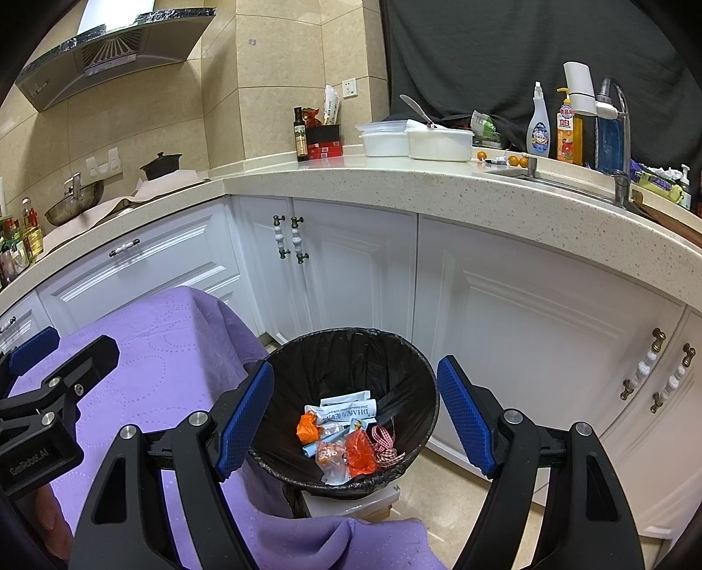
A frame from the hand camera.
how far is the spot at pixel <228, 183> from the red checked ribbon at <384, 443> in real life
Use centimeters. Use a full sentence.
The distance from the red checked ribbon at <384, 443> to the spot at pixel <228, 183> is 86.8 cm.
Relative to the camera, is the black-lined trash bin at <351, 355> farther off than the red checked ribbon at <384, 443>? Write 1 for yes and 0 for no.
1
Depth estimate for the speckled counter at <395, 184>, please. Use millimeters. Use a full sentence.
Seen from the camera, the speckled counter at <395, 184> lies at a depth of 363 mm.
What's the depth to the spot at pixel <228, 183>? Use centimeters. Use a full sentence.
The camera sees the spot at pixel <228, 183> at a depth of 78.0 cm.
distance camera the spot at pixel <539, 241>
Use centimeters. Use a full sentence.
Seen from the camera, the spot at pixel <539, 241> lies at a depth of 25.2 cm.
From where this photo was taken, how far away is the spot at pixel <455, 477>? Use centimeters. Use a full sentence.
Looking through the camera, the spot at pixel <455, 477> is about 65.2 cm away.
